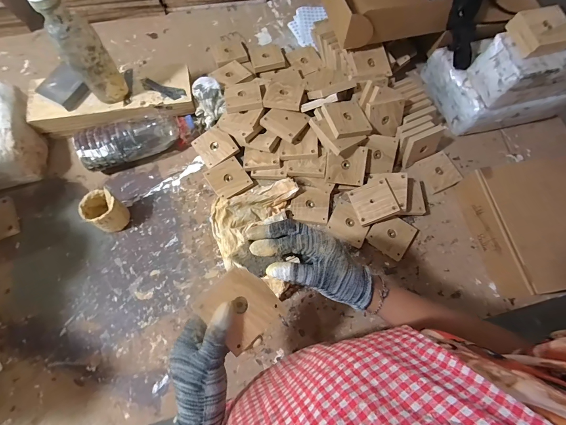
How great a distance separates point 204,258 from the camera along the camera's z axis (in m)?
0.584

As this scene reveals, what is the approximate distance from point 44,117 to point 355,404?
752 mm

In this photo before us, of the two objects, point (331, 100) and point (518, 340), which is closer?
point (518, 340)

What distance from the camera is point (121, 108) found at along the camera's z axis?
62.9cm

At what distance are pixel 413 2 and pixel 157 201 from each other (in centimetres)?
76.7

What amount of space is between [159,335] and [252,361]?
0.574 feet

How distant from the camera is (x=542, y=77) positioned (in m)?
0.571

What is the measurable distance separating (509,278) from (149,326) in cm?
70.1

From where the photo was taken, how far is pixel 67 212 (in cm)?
60.9

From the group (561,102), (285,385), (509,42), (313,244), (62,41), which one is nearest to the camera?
(285,385)

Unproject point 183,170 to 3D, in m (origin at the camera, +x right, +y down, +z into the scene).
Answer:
(-0.226, -0.096, 0.661)

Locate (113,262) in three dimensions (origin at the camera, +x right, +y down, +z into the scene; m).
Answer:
(-0.339, 0.100, 0.578)

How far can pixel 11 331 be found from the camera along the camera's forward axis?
0.519 metres

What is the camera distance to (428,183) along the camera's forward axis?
2.225ft

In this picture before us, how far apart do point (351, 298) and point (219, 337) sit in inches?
6.25

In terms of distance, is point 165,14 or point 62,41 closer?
point 62,41

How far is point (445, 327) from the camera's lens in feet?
1.239

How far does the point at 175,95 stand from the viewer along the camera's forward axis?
64.3 cm

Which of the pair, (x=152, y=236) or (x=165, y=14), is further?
(x=165, y=14)

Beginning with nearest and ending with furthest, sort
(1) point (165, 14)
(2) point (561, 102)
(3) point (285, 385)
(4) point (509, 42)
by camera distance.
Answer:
1. (3) point (285, 385)
2. (4) point (509, 42)
3. (2) point (561, 102)
4. (1) point (165, 14)

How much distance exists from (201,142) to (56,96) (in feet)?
0.991

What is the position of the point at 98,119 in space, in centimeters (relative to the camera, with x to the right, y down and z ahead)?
(-40.1, -20.1, 62.9)

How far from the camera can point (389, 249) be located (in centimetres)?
60.2
